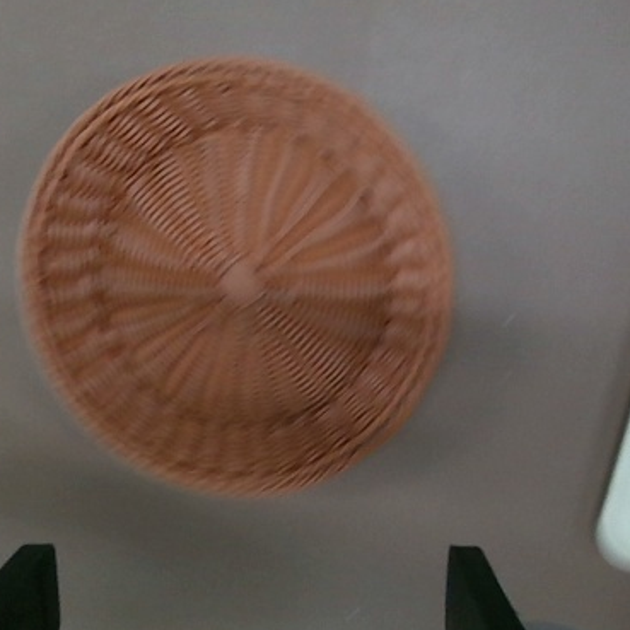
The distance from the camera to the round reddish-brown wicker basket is 0.49 m.
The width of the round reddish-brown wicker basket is 0.29 m.
